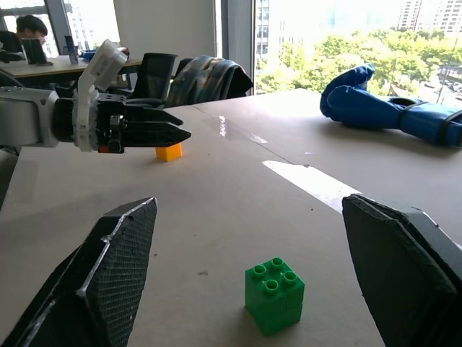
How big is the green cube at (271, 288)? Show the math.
Actual size ≈ 4.8 cm
Edges: (259, 264), (290, 325)
Size in the image = √((290 - 259)² + (325 - 264)²) = 68 px
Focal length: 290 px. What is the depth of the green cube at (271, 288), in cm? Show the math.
Depth = focal length · actual size / size in the image = 290 · 4.8 / 68 = 20.5 cm
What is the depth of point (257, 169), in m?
0.431
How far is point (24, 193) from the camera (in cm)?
38.2
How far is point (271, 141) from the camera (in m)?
0.532
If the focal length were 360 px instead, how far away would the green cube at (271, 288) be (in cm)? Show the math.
Depth = focal length · actual size / size in the image = 360 · 4.8 / 68 = 25.4 cm
